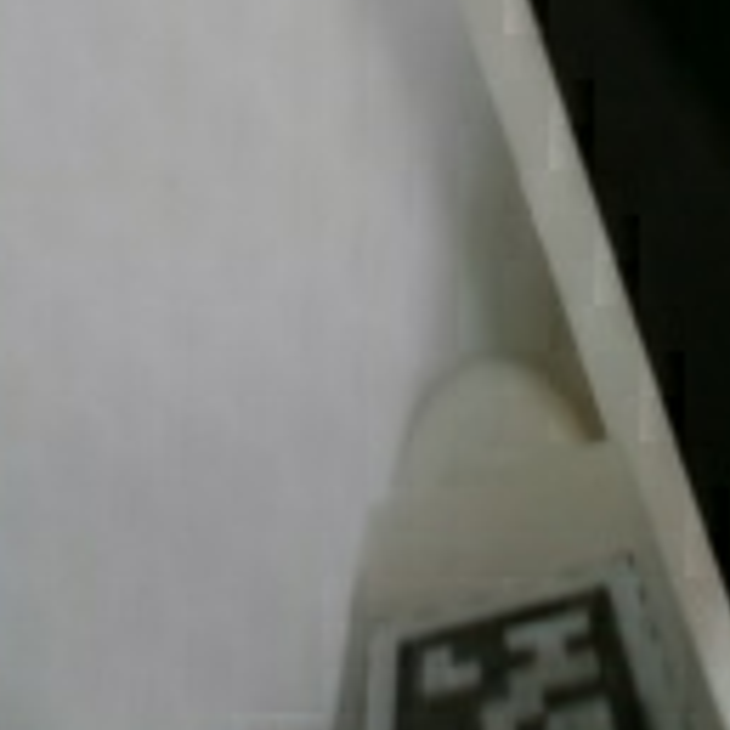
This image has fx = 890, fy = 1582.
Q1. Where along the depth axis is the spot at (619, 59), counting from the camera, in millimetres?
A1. 117

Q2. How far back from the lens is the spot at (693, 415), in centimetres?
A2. 12.2

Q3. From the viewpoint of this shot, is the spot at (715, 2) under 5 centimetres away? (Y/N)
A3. N

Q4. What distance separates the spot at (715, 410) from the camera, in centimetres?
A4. 12.1

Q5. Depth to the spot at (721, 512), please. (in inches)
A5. 4.8

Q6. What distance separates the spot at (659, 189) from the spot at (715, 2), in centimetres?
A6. 1.6

